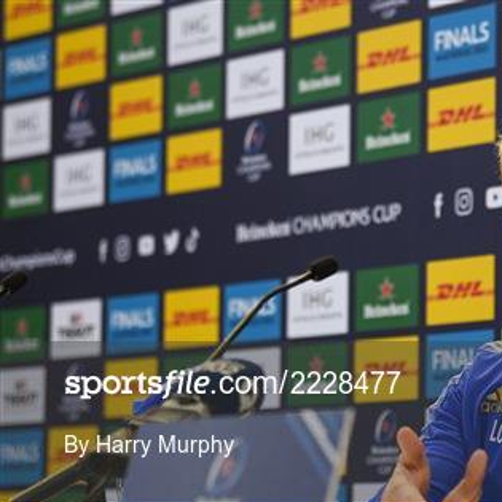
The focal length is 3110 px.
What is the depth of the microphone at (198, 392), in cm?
424.6
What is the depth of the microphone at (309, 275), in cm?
562.5
